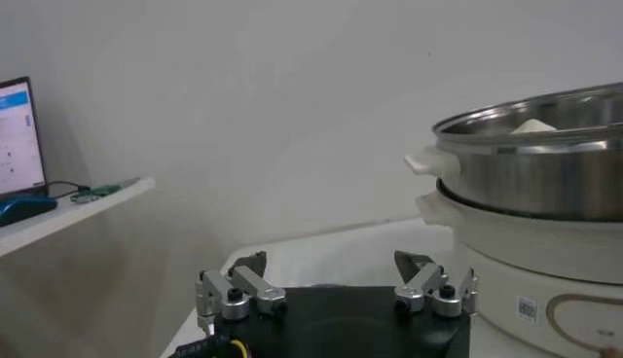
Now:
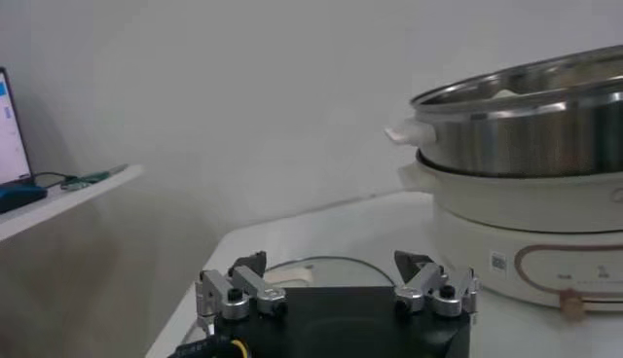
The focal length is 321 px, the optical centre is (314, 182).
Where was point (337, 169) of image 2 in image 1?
[350, 191]
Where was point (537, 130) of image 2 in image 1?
[577, 170]
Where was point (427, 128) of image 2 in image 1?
[451, 159]
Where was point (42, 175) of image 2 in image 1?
[56, 184]
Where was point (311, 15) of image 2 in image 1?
[331, 34]
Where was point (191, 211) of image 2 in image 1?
[200, 227]
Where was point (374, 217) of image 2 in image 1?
[387, 243]
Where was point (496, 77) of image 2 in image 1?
[525, 104]
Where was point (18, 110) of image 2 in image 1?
[38, 118]
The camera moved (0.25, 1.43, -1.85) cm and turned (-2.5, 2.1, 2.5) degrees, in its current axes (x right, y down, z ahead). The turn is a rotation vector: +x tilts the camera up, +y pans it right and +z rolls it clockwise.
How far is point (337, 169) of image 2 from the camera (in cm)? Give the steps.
In image 1: (350, 191)
Lens distortion: small
Without the rotation = (350, 191) rotated by (2.5, -2.1, -2.5) degrees = (338, 176)
Disparity in y = 176 - 169 = 7 px, too small to triangulate
Depth by eye ~ 71.5 cm
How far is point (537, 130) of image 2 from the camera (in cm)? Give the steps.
In image 1: (577, 170)
Lens distortion: small
Without the rotation = (577, 170) rotated by (2.5, -2.1, -2.5) degrees = (558, 146)
Disparity in x = 558 - 537 = 21 px
Pixels from centre = 558 - 314 = 244 px
Depth = (focal length * move right - pixels from centre * move ahead) / disparity = (321 * 0.25 - 244 * (-1.85)) / 21 = (80.25 - (-451.4)) / 21 = 531.65 / 21 = 25.3 cm
